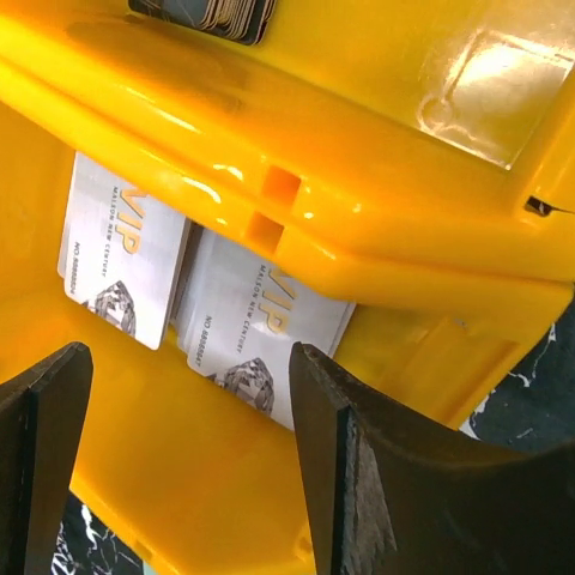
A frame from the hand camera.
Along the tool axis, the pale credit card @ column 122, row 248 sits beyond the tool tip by 6.1 cm.
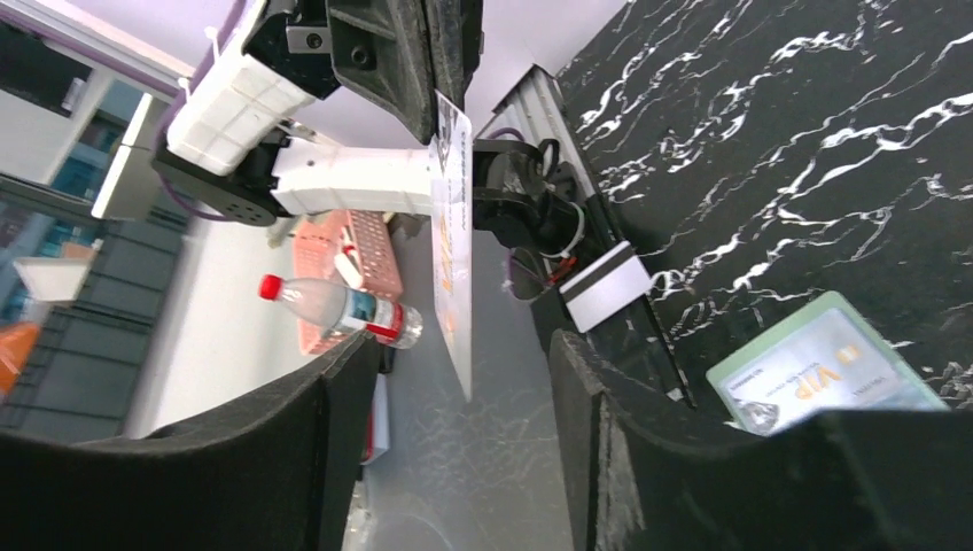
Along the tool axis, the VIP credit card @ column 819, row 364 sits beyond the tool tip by 7.7 cm.
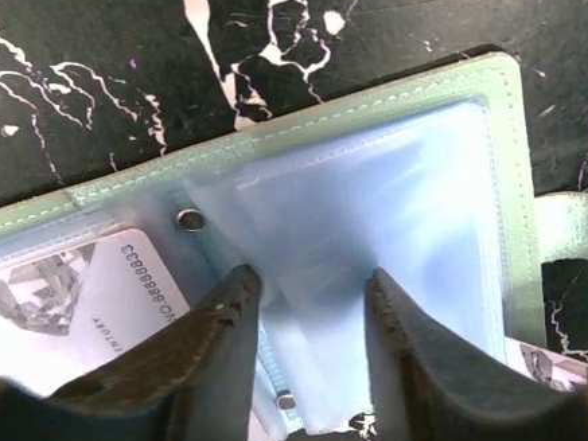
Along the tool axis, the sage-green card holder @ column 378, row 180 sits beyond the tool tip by 0.8 cm.
